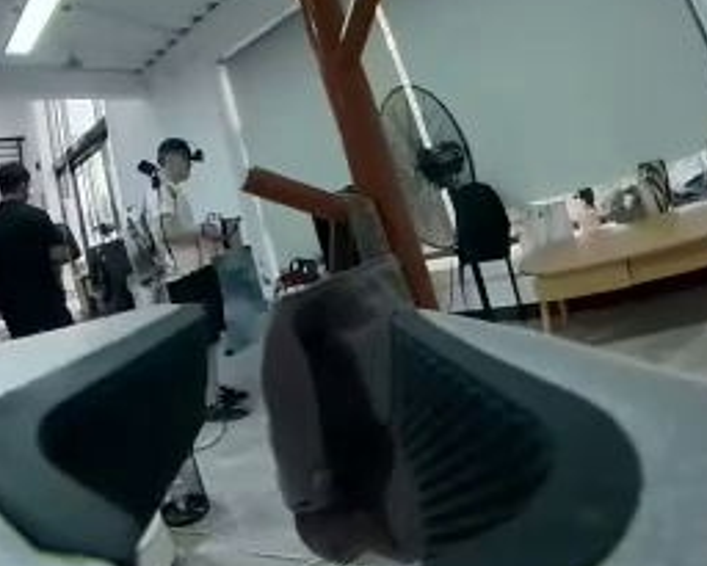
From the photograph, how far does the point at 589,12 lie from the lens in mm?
1842

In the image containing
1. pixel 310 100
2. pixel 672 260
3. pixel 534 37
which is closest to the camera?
pixel 672 260

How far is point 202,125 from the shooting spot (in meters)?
3.524

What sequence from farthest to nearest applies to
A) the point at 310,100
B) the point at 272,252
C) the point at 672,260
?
the point at 272,252 > the point at 310,100 > the point at 672,260

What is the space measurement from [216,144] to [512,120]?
8.304 feet

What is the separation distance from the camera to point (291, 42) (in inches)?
114.82

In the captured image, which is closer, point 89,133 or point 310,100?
point 310,100

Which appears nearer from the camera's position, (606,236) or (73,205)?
(606,236)

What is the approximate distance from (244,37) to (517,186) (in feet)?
7.923

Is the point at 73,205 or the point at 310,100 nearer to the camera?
the point at 310,100

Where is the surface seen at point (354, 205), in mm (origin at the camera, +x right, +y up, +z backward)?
(1, 47, -262)

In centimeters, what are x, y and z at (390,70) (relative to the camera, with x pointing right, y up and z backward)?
(28.7, 140.4, -257.8)

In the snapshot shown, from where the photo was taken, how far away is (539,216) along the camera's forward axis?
2294mm

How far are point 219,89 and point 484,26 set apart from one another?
2.392m

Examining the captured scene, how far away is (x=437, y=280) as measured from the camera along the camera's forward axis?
8.951 ft

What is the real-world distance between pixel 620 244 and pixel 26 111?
19.346 ft

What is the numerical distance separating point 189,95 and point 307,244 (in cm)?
185.2

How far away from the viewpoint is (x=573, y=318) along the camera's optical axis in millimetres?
2216

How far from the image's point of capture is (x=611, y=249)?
1.722m

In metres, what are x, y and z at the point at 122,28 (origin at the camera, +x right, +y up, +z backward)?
(-1.958, 2.002, -2.702)

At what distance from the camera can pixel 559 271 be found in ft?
5.734

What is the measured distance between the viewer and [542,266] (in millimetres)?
1856

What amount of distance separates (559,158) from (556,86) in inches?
16.39
